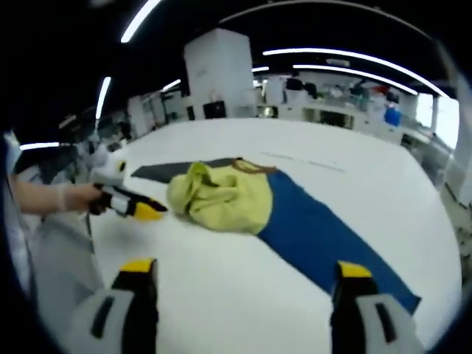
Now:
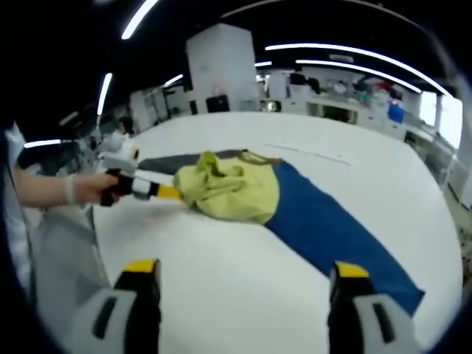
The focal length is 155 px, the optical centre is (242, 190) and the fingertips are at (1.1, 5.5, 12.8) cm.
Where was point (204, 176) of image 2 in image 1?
[197, 187]
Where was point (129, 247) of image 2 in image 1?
[125, 256]
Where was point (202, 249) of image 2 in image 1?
[195, 259]
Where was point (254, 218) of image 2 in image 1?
[246, 229]
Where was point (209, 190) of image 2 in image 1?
[202, 201]
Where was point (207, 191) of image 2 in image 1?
[200, 201]
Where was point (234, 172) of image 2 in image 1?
[227, 181]
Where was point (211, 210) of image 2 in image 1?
[204, 220]
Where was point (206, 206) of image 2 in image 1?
[199, 217]
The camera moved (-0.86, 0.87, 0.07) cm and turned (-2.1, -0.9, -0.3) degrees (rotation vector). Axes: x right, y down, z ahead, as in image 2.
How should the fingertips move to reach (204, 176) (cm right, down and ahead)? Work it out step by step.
Match in image 1: (197, 187)
Lens distortion: small
Corrected for the turn = (197, 187) rotated by (2.1, 0.9, 0.3) degrees = (200, 181)
Disparity in y = 181 - 176 = 5 px, too small to triangulate
Depth ≈ 28.9 cm
Right of the camera = (x - centre x) × depth / focal length = (204 - 242) × 28.9 / 155 = -7.1 cm
Down from the camera = (y - centre y) × depth / focal length = (176 - 190) × 28.9 / 155 = -2.6 cm
Offset = (right, down, depth) - fingertips = (-7.1, -2.6, 28.9) - (1.1, 5.5, 12.8) = (-8.2, -8.1, 16.1) cm
Between the fingers? no
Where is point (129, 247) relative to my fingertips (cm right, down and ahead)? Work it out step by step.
Match in image 1: (125, 256)
Lens distortion: too large to triangulate
Depth ≈ 22.8 cm
Right of the camera ≈ -22.1 cm
Down from the camera ≈ 11.1 cm
Offset = (right, down, depth) - fingertips = (-22.1, 11.1, 22.8) - (1.1, 5.5, 12.8) = (-23.2, 5.6, 10.0) cm
Between the fingers? no
